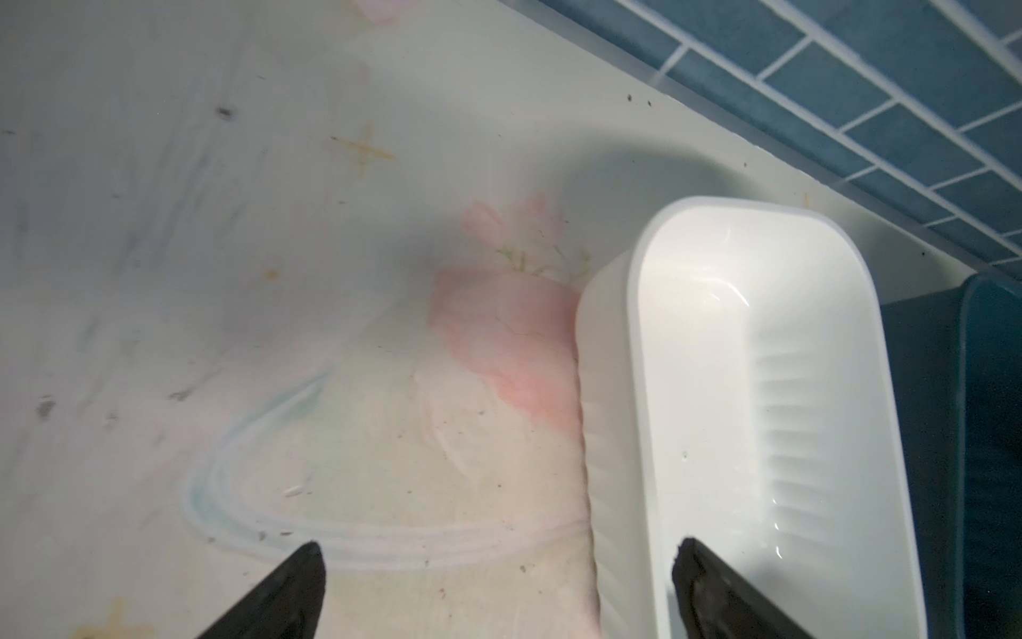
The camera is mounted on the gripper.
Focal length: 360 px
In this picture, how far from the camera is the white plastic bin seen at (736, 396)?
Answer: about 23.9 centimeters
